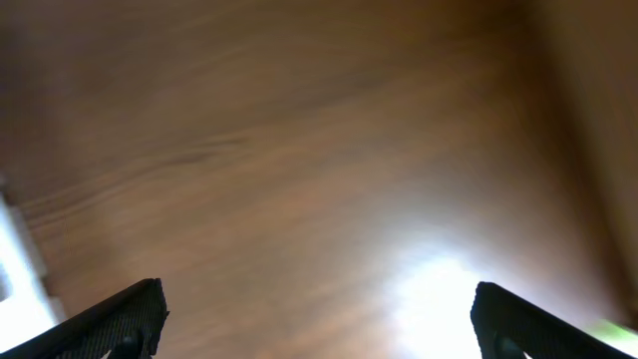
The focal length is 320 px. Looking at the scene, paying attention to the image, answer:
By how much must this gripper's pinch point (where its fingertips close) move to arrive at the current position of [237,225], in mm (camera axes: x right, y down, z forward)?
(-86, 18, 262)

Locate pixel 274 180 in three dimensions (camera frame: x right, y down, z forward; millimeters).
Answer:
(-46, 3, 360)

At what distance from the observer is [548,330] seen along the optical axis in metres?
0.07

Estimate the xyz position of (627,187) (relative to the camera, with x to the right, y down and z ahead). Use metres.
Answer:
(0.370, 0.011, 0.381)

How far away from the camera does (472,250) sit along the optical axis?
38.6 centimetres

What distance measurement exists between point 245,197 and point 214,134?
0.254 feet

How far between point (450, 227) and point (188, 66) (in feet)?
1.14

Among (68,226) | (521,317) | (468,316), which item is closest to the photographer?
(521,317)

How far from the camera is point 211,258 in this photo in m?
0.35

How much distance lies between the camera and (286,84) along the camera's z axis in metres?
0.36

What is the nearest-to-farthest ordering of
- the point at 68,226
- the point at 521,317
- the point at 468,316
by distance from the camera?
1. the point at 521,317
2. the point at 68,226
3. the point at 468,316

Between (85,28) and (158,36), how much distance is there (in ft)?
0.24

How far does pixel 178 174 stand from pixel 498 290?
1.090 ft

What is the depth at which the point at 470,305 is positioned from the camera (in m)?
0.39

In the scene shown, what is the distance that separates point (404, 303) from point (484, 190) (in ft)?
0.54

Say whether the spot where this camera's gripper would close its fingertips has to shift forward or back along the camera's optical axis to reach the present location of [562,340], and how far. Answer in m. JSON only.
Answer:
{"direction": "back", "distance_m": 0.033}

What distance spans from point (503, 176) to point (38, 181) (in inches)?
20.53

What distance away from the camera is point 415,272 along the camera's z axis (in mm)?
379

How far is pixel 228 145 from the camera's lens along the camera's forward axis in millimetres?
354

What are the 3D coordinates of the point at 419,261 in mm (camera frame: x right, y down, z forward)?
(121, 98, 379)

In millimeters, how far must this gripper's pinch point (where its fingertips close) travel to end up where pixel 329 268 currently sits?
282

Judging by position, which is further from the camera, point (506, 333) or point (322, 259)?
point (322, 259)

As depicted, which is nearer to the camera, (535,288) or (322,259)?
(322,259)

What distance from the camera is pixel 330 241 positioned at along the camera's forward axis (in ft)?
1.21

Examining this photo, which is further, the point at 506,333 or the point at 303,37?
the point at 303,37

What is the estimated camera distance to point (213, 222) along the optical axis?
354 millimetres

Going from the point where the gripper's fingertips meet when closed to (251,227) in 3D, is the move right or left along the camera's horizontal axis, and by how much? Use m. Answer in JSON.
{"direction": "left", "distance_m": 0.071}
